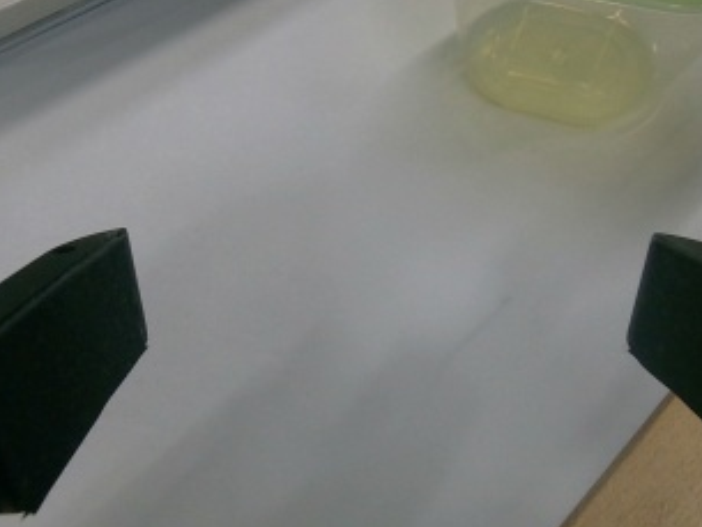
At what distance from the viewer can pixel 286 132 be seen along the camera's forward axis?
17.5 cm

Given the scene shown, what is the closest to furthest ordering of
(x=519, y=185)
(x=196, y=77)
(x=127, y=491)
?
(x=127, y=491) < (x=519, y=185) < (x=196, y=77)

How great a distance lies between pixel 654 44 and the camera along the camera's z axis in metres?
0.192

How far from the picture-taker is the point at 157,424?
0.127 meters

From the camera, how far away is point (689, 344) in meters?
0.080

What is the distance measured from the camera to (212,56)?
196mm

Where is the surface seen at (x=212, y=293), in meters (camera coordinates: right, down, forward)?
(-0.040, 0.009, 0.145)

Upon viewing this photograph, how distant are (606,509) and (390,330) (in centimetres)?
6.6

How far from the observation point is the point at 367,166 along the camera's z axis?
0.166m

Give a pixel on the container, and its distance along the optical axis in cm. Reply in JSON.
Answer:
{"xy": [567, 65], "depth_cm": 18.8}

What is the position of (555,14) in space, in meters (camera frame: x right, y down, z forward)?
(0.084, -0.102, 0.202)

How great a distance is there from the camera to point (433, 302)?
0.465ft

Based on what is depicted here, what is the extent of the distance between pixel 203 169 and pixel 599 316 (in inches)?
5.15

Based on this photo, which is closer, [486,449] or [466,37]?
[486,449]

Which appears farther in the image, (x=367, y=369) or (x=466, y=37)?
(x=466, y=37)

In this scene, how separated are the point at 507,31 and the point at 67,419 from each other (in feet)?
0.657

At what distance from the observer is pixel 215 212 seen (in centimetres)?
15.9

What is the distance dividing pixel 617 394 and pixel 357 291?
0.074 meters
